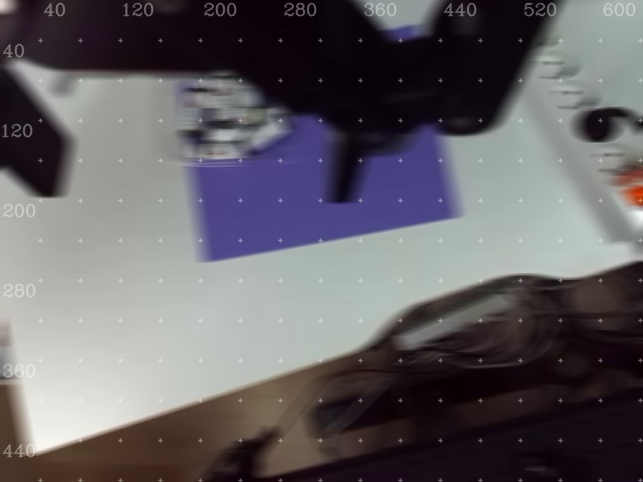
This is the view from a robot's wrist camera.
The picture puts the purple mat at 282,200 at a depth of twenty-five inches.
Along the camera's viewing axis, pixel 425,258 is twenty-four inches out.
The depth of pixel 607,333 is fifty inches.
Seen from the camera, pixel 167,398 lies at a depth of twenty-four inches.
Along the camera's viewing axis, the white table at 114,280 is twenty-six inches out.
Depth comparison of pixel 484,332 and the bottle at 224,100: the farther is pixel 484,332.
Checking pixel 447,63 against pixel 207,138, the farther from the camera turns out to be pixel 207,138.
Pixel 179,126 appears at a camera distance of twenty-six inches.
